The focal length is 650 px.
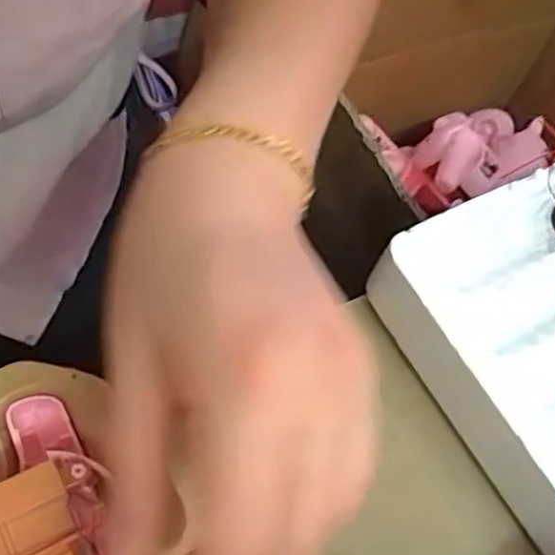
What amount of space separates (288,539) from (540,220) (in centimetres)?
24.4

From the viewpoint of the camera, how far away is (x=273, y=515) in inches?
5.69

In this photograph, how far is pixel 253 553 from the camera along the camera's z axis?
5.59 inches

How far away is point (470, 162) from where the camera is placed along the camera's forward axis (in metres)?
0.695

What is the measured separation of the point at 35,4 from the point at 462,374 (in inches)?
7.98

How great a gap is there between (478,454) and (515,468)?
22 mm

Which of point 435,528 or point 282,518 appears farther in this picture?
point 435,528

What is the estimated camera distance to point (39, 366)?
0.238m

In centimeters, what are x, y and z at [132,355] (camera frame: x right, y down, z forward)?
(-3.8, 2.0, 16.4)

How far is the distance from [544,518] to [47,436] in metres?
0.194

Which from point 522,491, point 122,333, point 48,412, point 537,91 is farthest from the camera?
point 537,91

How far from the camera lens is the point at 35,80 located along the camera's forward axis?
8.77 inches

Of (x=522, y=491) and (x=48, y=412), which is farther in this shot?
(x=522, y=491)

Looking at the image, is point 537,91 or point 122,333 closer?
point 122,333

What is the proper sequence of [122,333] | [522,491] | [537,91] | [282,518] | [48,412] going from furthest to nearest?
[537,91] → [522,491] → [48,412] → [122,333] → [282,518]

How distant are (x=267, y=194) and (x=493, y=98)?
0.806 metres

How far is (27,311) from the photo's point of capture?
0.311m

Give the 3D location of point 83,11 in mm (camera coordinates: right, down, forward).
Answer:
(-62, -83, 211)

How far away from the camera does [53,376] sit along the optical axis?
0.778 ft

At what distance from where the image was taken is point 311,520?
151mm

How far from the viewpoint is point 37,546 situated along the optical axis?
182 millimetres

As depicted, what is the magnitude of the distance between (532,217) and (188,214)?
0.698ft

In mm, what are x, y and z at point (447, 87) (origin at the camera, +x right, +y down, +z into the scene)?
(236, -264, 996)
